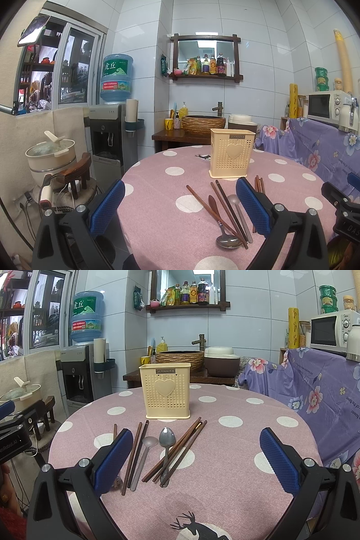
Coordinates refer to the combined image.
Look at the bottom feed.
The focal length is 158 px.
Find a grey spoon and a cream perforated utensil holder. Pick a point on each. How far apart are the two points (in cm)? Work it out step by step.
Grey spoon: pixel (147, 446), depth ≈ 31.8 cm
Cream perforated utensil holder: pixel (168, 393), depth ≈ 43.3 cm
Offset across the image ≈ 11.7 cm
Depth offset = 43.3 - 31.8 = 11.5 cm
Straight-line distance = √(offset across the image² + depth offset²) = √(11.7² + 11.5²) = 16.4 cm
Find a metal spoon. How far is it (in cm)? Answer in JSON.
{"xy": [166, 441], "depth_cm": 32.2}
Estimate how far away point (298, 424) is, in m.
0.383
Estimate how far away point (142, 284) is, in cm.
120.8
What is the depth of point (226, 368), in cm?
95.7
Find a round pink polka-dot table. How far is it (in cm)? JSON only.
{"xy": [247, 474], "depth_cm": 23.3}
